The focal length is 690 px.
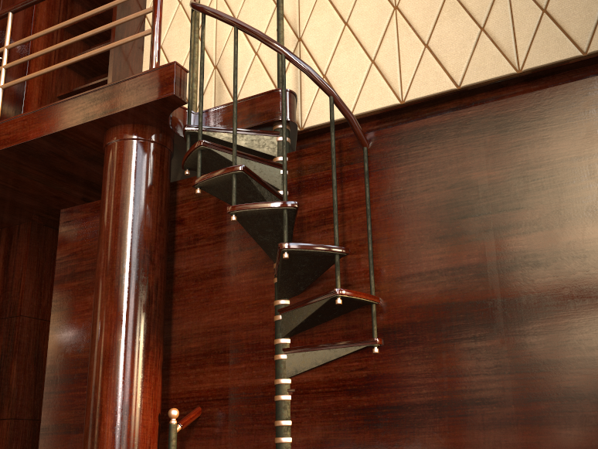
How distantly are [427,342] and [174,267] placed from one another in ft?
4.34

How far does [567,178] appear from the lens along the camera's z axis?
2.50 meters

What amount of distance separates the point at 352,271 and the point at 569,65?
149cm

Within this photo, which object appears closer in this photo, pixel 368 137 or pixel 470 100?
pixel 368 137

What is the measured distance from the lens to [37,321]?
430cm

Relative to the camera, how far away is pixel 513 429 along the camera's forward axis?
2350 millimetres

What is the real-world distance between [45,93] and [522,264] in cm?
345

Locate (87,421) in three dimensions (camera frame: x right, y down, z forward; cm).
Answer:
(-86, 81, 281)

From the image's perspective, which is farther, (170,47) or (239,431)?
(170,47)

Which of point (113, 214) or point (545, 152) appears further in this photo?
point (113, 214)

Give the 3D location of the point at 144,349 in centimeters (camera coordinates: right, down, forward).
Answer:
(-65, 53, 288)

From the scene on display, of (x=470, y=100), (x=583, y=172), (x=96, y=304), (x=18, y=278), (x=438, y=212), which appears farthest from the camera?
(x=18, y=278)

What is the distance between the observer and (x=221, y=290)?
313cm

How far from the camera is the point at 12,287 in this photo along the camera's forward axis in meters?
4.31

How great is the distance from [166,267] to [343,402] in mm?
1027

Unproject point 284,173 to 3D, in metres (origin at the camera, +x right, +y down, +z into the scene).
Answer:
(-0.06, -0.20, 2.69)

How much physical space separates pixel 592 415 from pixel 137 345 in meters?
1.77

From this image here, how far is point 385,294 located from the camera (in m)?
2.73

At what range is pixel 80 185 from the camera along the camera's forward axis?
3850 millimetres

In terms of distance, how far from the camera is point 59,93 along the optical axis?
15.2ft

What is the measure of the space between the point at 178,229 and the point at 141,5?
7.05 feet

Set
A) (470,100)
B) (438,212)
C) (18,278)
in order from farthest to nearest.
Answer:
1. (18,278)
2. (470,100)
3. (438,212)

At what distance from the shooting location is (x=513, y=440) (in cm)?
234
